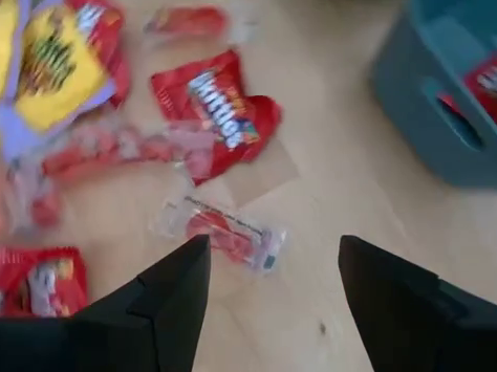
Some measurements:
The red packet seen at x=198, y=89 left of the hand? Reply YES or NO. YES
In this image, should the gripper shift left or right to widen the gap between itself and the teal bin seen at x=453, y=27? left
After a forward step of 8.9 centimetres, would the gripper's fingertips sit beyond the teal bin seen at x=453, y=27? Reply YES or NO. NO
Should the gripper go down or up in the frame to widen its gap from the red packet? down
